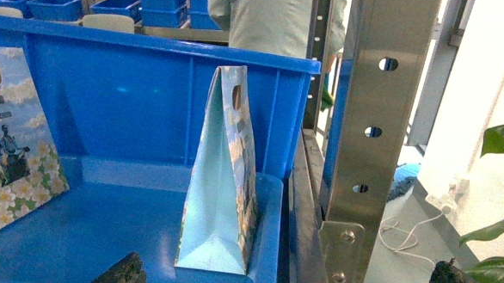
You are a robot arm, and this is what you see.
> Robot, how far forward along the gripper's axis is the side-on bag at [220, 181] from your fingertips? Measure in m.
0.153 m along the approach axis.
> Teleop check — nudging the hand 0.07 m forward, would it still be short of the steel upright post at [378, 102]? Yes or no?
Yes.
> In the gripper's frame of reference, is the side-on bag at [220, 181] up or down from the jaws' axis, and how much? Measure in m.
It's 0.058 m down in the gripper's frame.
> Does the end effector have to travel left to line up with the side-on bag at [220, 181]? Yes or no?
Yes.
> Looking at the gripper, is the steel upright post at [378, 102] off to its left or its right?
Confirmed: right.
